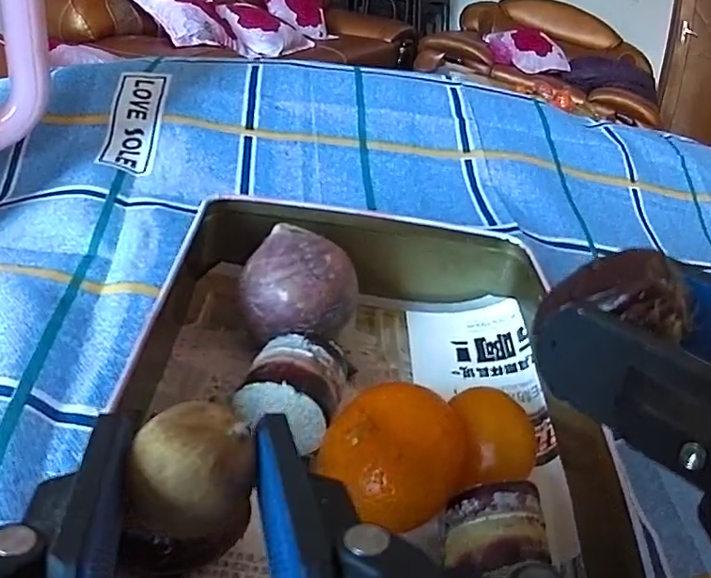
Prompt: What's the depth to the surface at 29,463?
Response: 16.0 centimetres

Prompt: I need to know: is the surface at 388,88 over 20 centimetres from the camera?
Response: yep

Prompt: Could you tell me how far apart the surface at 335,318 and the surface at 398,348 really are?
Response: 4.7 centimetres

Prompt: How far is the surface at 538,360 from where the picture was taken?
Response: 11.2 centimetres

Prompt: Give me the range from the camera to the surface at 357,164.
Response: 37.9 centimetres

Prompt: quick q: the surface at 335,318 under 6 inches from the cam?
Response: nope

